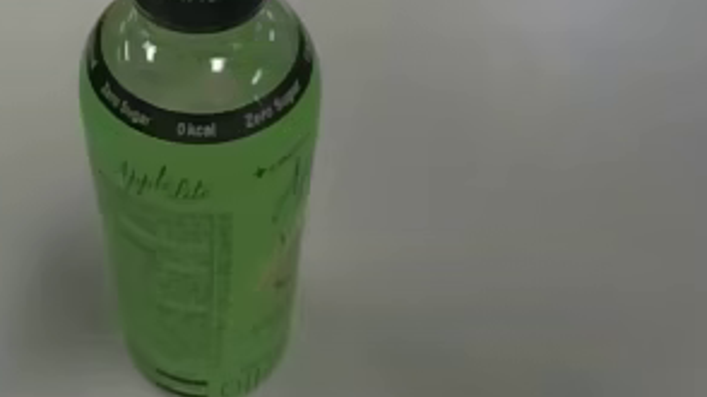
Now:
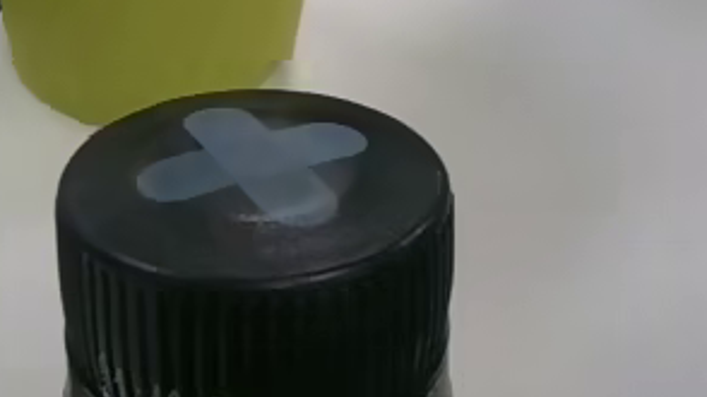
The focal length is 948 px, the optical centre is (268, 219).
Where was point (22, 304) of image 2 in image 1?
out of view
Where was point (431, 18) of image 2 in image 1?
out of view
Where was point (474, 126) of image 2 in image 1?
out of view
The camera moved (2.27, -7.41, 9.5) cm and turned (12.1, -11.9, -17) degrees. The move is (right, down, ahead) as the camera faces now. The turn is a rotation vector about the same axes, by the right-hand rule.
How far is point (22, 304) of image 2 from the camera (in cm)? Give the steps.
Same point in image 1: out of view, so can't triangulate
Depth by eye ≈ 40.8 cm
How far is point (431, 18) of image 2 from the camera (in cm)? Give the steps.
Same point in image 1: out of view, so can't triangulate
Depth by eye ≈ 57.9 cm
